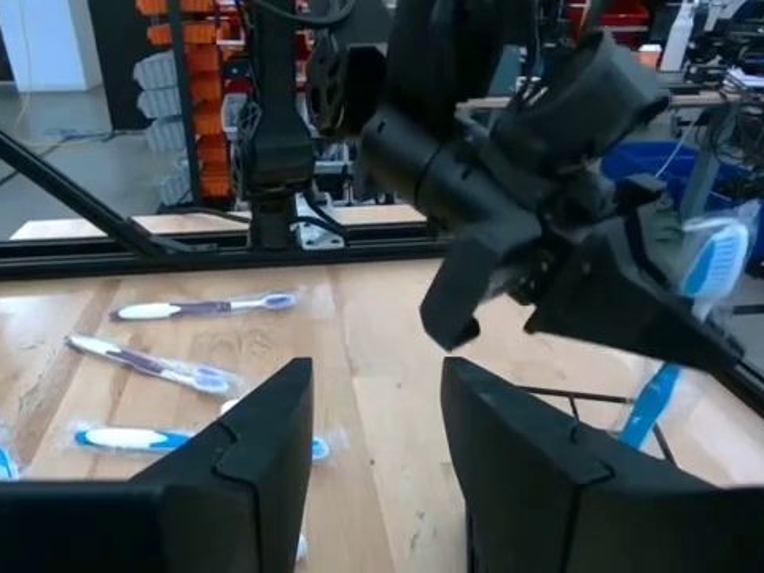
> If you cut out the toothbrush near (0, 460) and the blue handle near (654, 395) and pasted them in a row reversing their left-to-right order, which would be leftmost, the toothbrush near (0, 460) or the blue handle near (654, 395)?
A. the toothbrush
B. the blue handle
B
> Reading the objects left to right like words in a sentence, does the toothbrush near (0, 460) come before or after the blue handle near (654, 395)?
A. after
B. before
B
